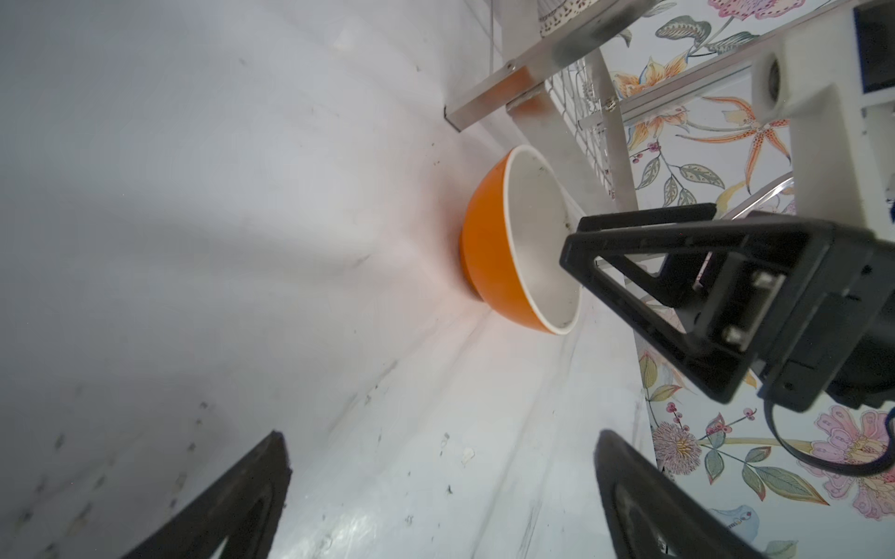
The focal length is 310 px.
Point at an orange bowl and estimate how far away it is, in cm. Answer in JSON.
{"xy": [495, 251], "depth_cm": 17.0}
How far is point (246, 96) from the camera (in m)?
0.128
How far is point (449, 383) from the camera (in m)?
0.191
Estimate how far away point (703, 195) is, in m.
0.664
